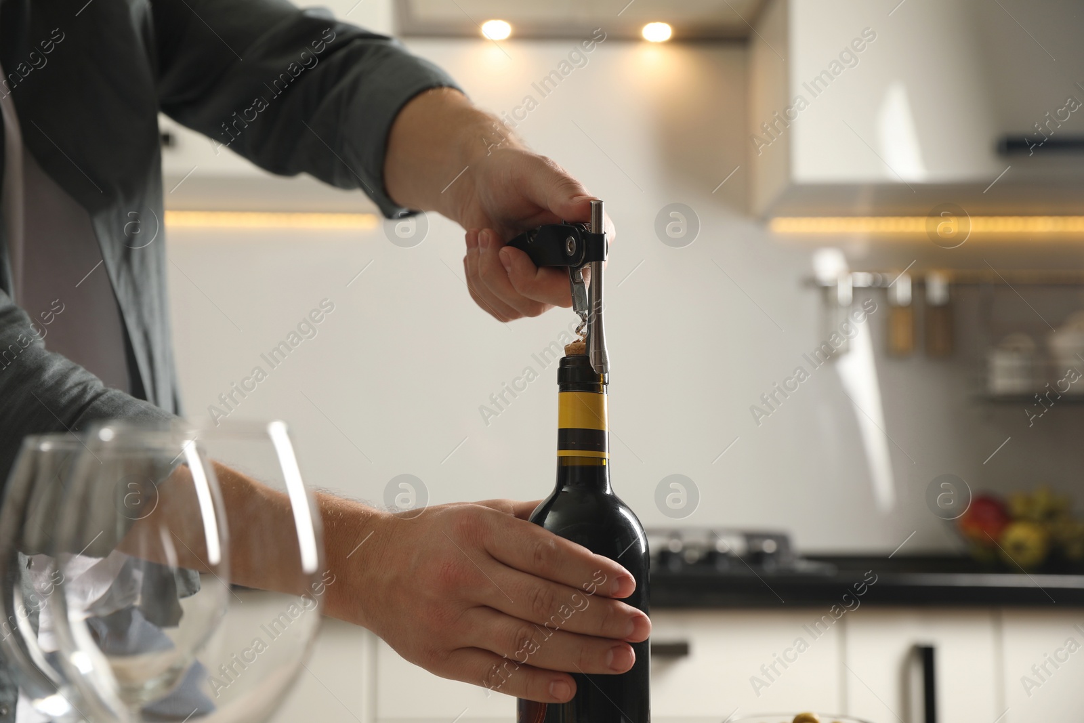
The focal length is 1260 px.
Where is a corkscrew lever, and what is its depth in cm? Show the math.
Position in the image: (576, 258)
Opposite edges: (561, 223), (608, 373)
Span in the image = √((608 - 561)² + (373 - 223)²) = 157 px
Actual span ≈ 9.0 cm
Distance = focal length · actual span / span in the image = 1260 · 9.0 / 157 = 72.2 cm
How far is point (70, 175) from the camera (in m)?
0.94
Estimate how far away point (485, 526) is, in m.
0.66
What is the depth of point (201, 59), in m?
1.05
